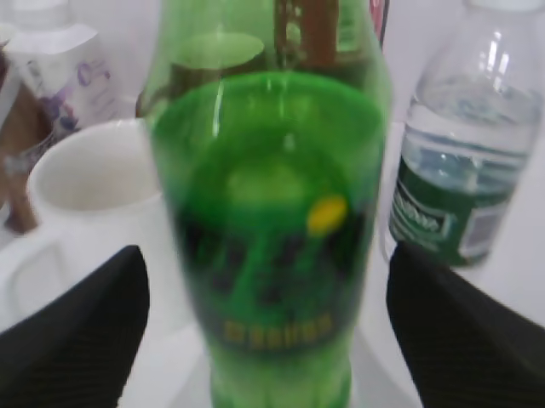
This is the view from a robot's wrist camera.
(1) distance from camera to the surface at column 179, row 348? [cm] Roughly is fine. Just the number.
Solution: 27
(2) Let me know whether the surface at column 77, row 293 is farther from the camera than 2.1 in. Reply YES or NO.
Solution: YES
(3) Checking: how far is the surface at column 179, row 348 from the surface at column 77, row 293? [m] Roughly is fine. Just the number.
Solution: 0.19
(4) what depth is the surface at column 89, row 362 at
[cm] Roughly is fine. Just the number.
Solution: 9
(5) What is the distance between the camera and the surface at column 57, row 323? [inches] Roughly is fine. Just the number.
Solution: 3
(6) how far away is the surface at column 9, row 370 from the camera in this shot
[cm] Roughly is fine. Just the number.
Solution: 6
